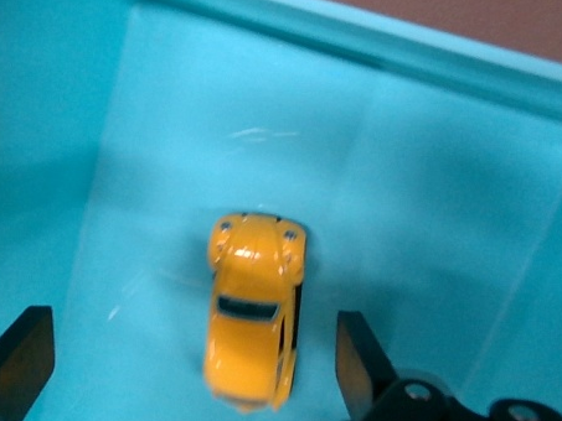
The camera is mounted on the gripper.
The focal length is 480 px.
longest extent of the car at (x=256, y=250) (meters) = 0.10
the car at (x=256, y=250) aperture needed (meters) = 0.04
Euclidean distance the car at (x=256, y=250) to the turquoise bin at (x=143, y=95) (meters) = 0.10
